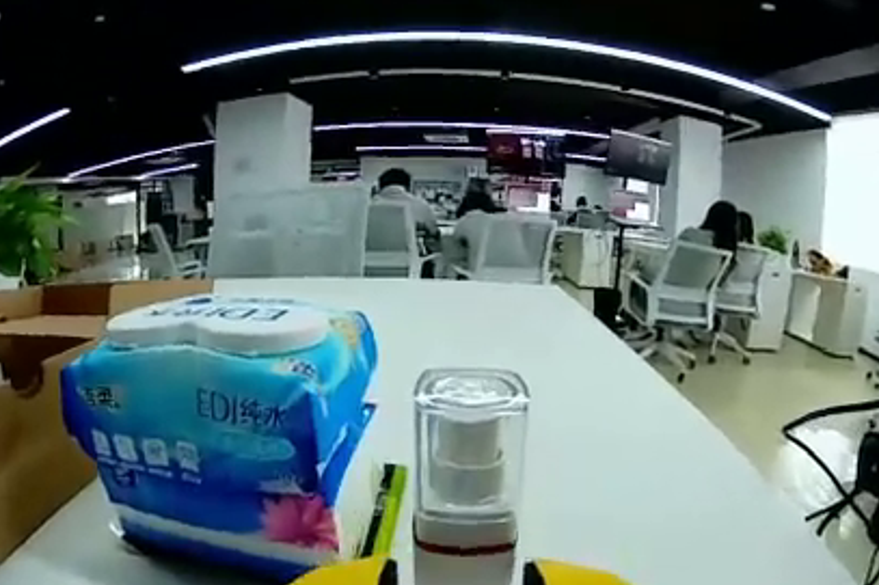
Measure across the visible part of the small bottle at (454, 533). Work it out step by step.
True size ~ 2.6 cm
Edges: (415, 533), (517, 533)
Size in the image = 517 - 415 = 102 px
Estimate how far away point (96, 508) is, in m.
0.22
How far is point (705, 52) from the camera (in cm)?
293.5
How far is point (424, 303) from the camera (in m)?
0.78
